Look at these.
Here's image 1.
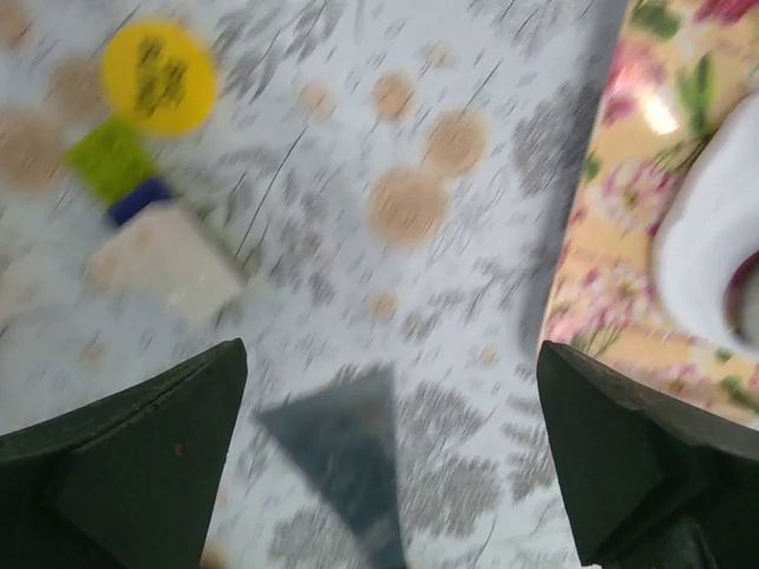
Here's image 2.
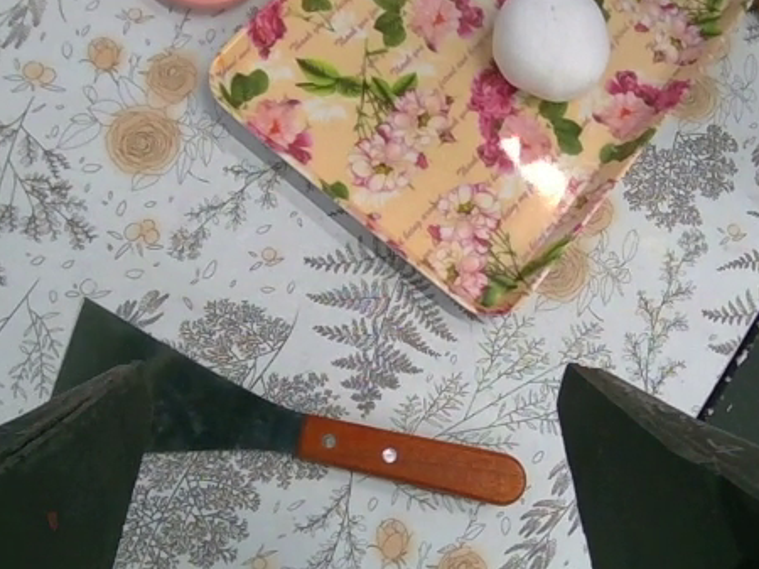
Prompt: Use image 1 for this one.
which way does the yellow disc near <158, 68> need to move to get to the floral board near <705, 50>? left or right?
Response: right

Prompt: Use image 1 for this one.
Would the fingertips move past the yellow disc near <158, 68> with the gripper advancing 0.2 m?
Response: yes

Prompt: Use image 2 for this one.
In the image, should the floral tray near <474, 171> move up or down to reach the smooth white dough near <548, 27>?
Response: up

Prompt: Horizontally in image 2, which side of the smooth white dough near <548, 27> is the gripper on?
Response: left

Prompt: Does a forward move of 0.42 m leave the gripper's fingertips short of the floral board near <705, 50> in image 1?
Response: no

